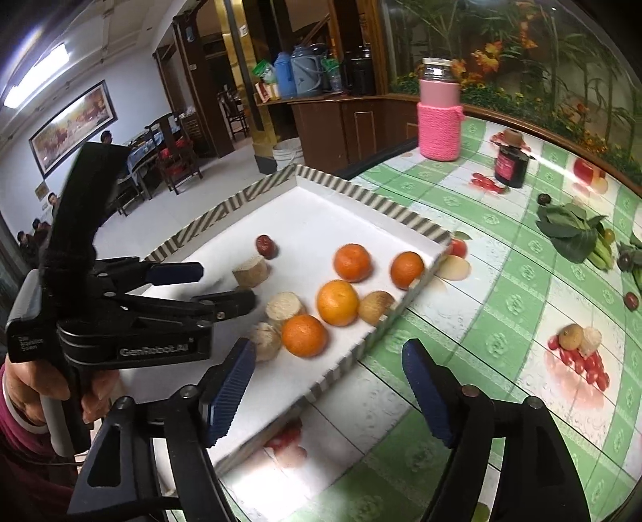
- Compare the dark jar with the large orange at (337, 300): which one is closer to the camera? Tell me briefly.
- The large orange is nearer the lens.
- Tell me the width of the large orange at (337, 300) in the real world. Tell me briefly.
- My estimate is 3.0 cm.
